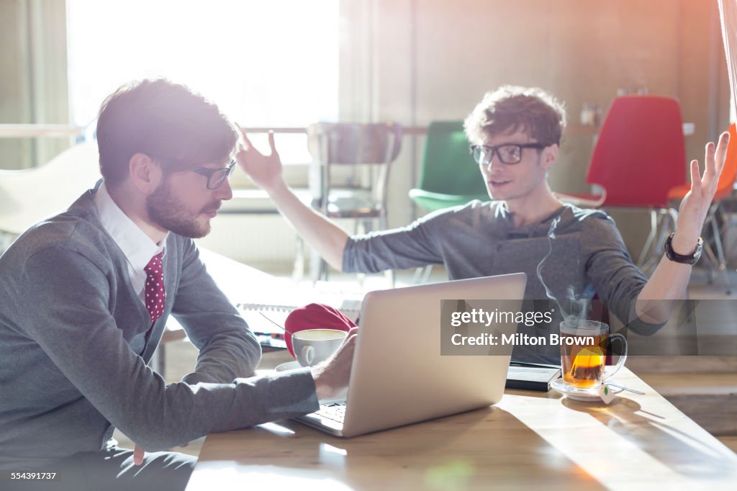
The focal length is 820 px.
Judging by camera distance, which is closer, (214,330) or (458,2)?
(214,330)

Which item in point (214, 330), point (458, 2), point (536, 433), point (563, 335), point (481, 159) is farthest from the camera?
point (458, 2)

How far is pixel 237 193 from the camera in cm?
542

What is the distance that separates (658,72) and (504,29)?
1097 millimetres

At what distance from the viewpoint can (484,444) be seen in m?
1.03

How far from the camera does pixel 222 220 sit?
5688 mm

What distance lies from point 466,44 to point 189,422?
16.1ft

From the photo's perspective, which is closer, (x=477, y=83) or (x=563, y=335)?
(x=563, y=335)

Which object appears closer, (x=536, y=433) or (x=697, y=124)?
(x=536, y=433)

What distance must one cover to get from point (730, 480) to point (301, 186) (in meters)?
5.13

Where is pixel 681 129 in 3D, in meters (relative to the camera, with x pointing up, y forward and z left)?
(0.62, 4.37, -1.66)

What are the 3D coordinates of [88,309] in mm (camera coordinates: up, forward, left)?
(-88, 1126, 383)

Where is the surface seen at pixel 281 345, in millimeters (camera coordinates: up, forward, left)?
(-192, 1578, 167)

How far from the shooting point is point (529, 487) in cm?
89

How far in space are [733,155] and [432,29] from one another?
250 centimetres

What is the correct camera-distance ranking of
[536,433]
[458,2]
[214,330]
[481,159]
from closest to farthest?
[536,433] → [214,330] → [481,159] → [458,2]

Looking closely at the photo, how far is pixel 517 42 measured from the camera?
18.6ft

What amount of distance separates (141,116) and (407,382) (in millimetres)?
618

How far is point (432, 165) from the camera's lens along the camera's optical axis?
15.4ft

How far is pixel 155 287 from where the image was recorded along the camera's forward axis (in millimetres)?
1357

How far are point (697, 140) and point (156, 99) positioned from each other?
5.01 meters

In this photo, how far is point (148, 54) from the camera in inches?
224

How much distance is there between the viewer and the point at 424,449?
1.01m
